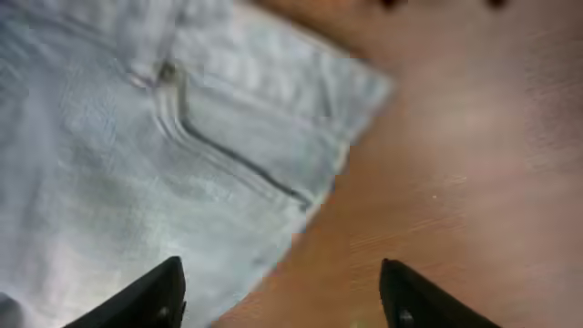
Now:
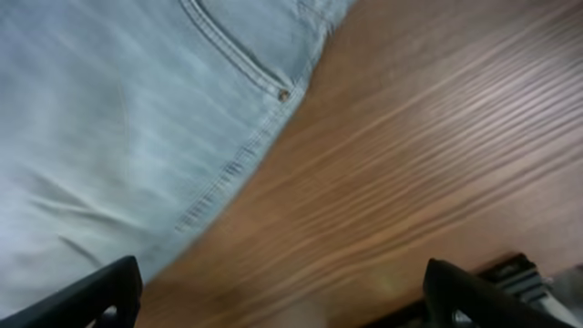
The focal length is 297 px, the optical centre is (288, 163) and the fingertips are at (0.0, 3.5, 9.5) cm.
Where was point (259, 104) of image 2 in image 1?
[282, 217]
